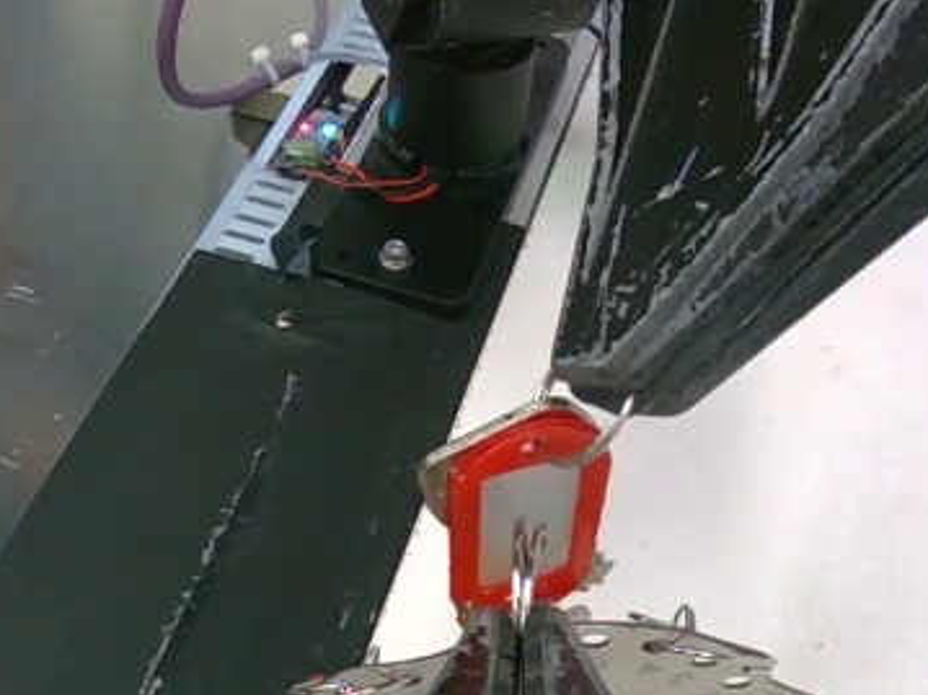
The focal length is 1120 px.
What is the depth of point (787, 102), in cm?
11.4
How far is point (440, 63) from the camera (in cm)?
45.4
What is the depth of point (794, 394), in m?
0.461
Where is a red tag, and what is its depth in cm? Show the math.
Position in the image: (510, 487)
Endpoints: (449, 510), (604, 502)
Apparent size = sqrt((604 - 449)**2 + (510 - 502)**2) = 155 px
Physical size ~ 2.1 cm
Distance = focal length * physical size / apparent size = 1120 * 2.1 / 155 = 15.2 cm
